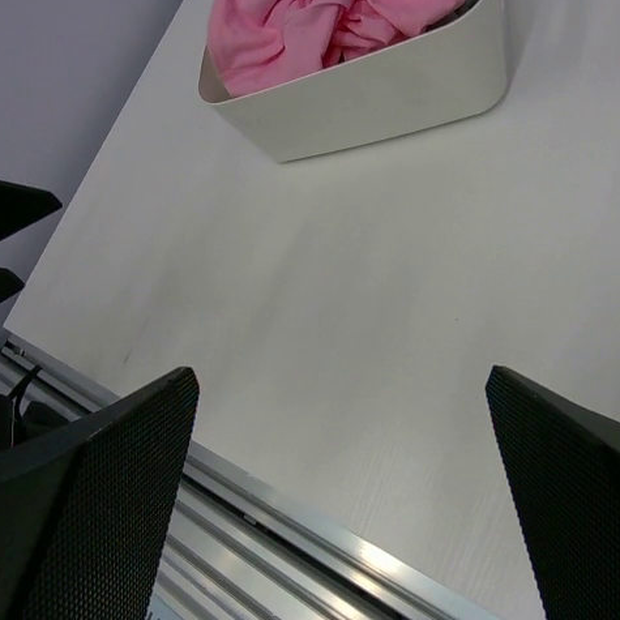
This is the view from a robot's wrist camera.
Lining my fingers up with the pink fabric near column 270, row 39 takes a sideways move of 6.3 centimetres to the left.
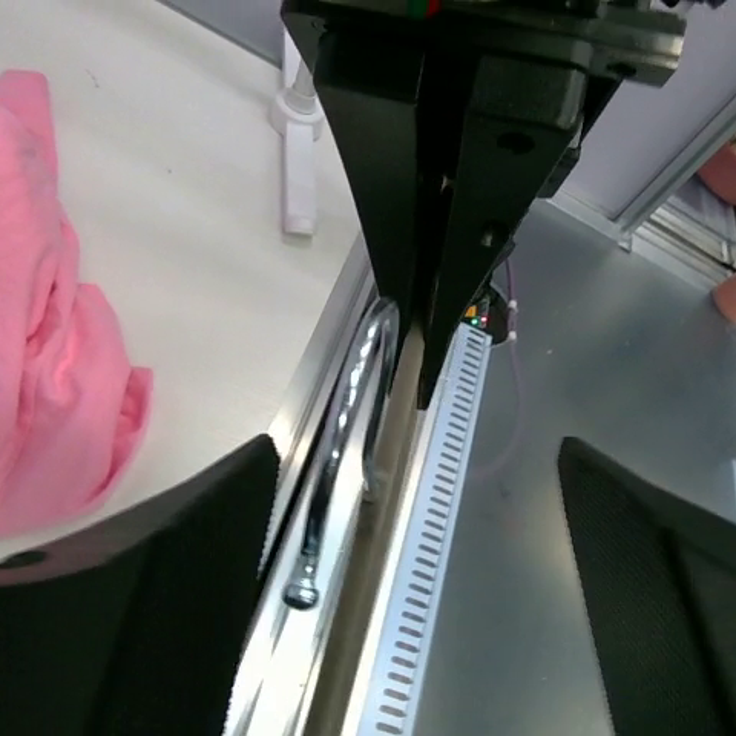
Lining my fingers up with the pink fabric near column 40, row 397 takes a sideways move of 25.2 centimetres to the left.
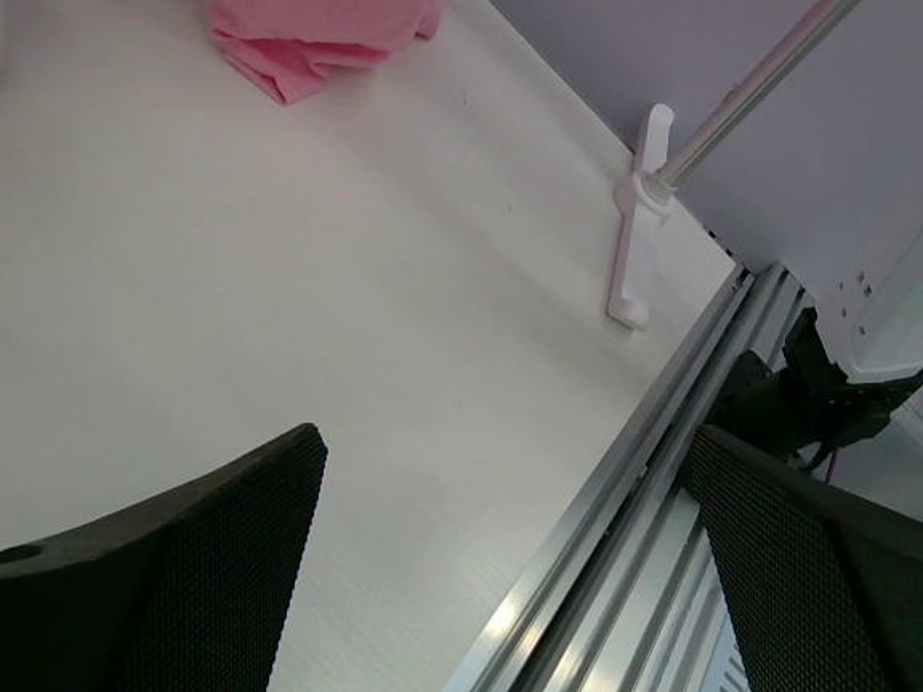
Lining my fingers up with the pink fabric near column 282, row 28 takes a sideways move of 14.8 centimetres to the left.
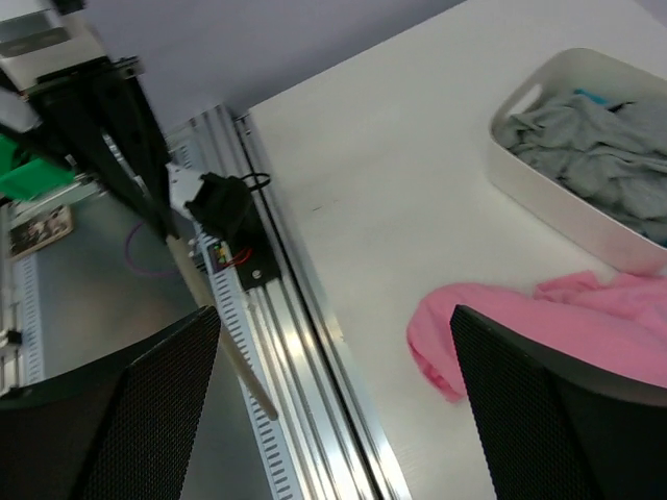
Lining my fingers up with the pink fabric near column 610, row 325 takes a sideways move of 30.6 centimetres to the right.
